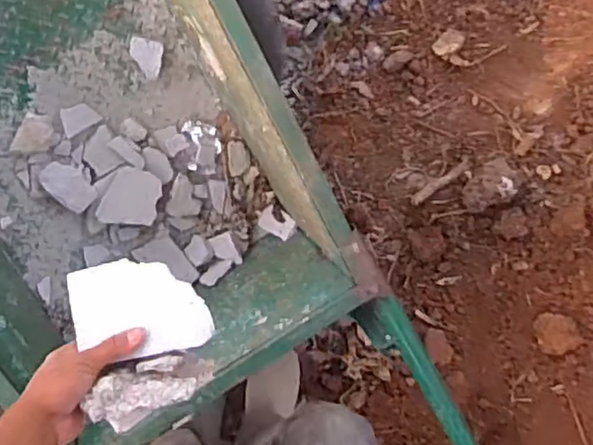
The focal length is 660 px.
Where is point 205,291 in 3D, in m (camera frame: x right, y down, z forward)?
(-0.168, 0.121, 1.186)

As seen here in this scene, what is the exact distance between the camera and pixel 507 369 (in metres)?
1.307

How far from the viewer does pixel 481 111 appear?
1.323m

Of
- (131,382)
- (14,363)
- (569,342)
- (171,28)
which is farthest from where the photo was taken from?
(569,342)

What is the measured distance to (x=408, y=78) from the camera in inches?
52.51

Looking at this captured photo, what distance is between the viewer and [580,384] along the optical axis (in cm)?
130.3

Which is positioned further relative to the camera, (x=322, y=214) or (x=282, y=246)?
(x=282, y=246)

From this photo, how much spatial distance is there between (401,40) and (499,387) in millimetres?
691

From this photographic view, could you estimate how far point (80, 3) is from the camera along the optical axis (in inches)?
41.86

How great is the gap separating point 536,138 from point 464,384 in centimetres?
48.9

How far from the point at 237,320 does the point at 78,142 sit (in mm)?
421

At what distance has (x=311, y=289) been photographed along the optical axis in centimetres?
107.2

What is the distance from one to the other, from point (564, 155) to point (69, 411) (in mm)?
1033

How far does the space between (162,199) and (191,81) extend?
0.732ft

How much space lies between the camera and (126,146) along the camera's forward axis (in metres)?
1.151

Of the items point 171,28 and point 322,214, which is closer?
point 322,214

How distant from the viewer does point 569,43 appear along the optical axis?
129.4 cm

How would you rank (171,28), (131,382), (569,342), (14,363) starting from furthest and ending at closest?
(569,342)
(171,28)
(14,363)
(131,382)

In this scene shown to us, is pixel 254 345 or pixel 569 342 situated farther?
pixel 569 342

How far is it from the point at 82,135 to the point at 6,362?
416 mm

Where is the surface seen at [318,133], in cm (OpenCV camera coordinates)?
(4.1, -19.0, 137.5)

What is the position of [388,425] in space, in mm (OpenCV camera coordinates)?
(174, 395, 1356)

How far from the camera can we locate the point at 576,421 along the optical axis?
4.275 ft
